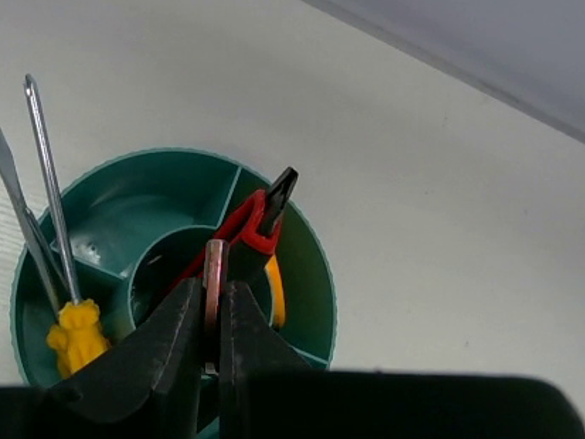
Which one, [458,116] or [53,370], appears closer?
[53,370]

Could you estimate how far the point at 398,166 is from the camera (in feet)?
1.43

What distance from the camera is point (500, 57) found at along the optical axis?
0.49 metres

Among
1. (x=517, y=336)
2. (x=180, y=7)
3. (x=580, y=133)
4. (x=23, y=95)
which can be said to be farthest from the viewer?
(x=580, y=133)

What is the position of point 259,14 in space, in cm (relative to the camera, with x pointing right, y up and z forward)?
(-2.5, 15.4, 41.8)

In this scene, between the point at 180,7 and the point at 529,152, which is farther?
the point at 529,152

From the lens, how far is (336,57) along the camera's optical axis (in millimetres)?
438

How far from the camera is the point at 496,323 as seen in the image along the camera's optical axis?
0.44m

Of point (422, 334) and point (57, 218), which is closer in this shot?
point (57, 218)

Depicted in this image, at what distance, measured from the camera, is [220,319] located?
0.13 meters

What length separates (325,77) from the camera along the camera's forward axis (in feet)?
1.41

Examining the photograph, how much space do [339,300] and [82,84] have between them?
0.22m

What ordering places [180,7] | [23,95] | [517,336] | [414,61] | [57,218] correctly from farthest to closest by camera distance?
[414,61] → [517,336] → [180,7] → [23,95] → [57,218]

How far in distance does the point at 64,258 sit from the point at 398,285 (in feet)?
0.83

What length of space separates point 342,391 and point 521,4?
464 millimetres

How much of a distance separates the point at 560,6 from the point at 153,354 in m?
0.44

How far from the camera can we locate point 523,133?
0.51 metres

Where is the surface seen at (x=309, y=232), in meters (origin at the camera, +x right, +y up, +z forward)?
(0.008, -0.007, 0.280)

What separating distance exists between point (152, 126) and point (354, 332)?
0.636ft

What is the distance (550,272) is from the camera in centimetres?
47.6

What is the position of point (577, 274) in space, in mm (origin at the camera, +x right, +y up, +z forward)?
(237, -46, 489)

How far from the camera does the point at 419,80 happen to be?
1.543ft

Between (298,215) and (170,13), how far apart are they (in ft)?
0.66
